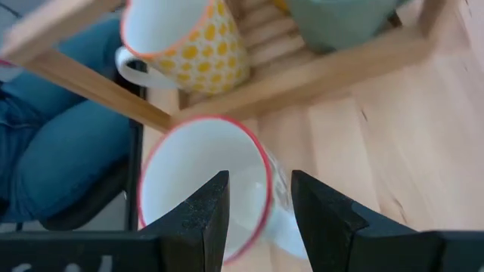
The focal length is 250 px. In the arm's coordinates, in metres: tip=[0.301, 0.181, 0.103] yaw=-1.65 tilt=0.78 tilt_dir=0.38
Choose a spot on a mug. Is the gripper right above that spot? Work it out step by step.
Mug: at (210, 146)
Spot straight below the gripper: (269, 181)
Offset right in the image ~ -0.046 m
Offset up in the image ~ 0.029 m
Image right, in the arm's axes = (cos(yaw), sin(yaw)) = (cos(-1.65), sin(-1.65)) = (-0.079, -0.997)
Image up, in the arm's axes = (-sin(yaw), cos(yaw)) = (0.997, -0.079)
Move = offset right * image right + offset up * image up = -0.046 * (-0.079, -0.997) + 0.029 * (0.997, -0.079) = (0.033, 0.044) m
Target = tip + move = (0.301, 0.181) + (0.033, 0.044) = (0.334, 0.225) m
Distance to move = sqrt(0.033**2 + 0.044**2) = 0.055 m
Lined up (within 0.02 m)? 0.055 >= 0.02, so no
